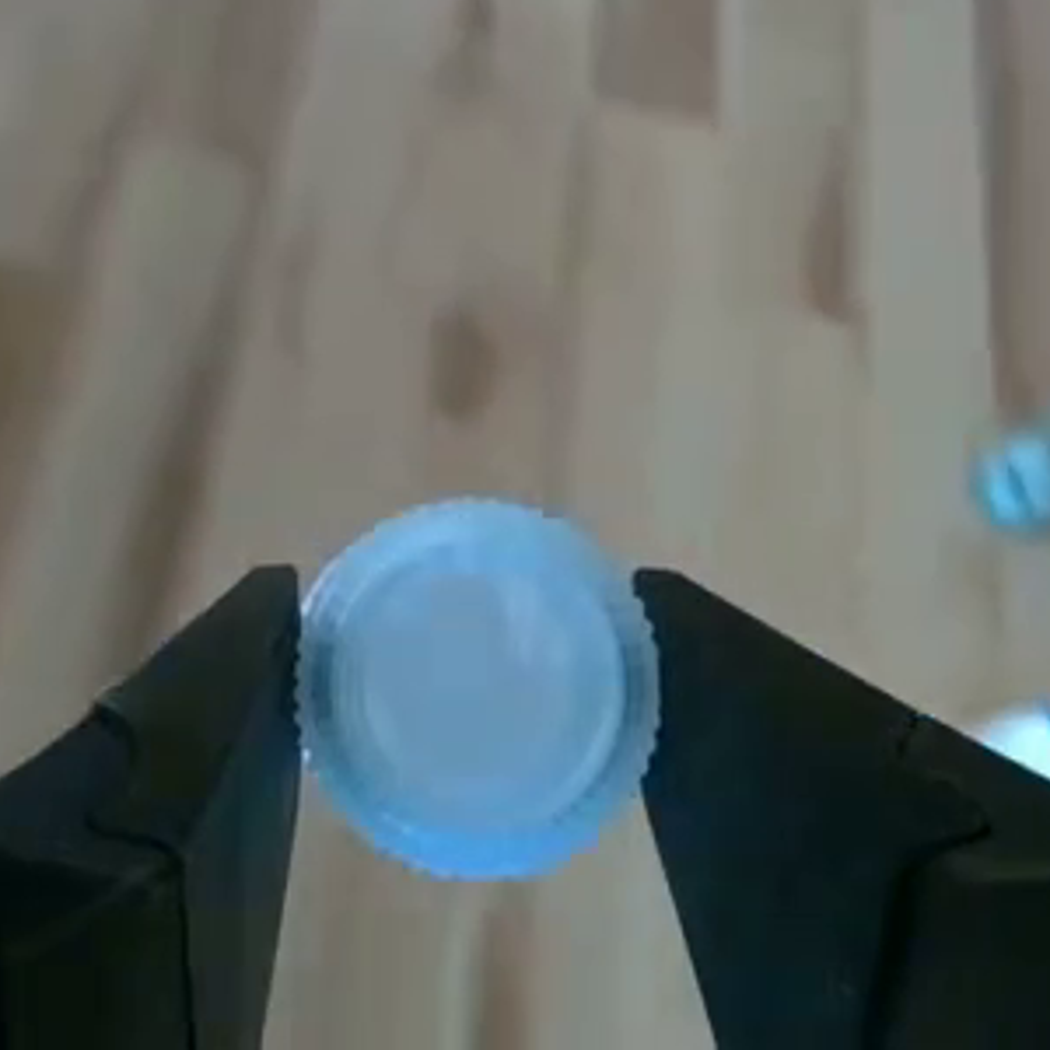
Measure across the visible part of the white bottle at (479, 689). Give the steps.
Actual size: about 3.1 cm
Edges: (479, 502), (479, 880)
Size in pixels = 880 - 502 = 378 px
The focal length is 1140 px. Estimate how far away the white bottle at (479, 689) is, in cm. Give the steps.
Distance = focal length * actual size / size in pixels = 1140 * 3.1 / 378 = 9.3 cm
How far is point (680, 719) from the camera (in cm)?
8.9
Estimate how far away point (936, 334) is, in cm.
33.8
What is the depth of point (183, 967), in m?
0.061
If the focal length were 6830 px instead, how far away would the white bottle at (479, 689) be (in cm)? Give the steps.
Distance = focal length * actual size / size in pixels = 6830 * 3.1 / 378 = 56.0 cm
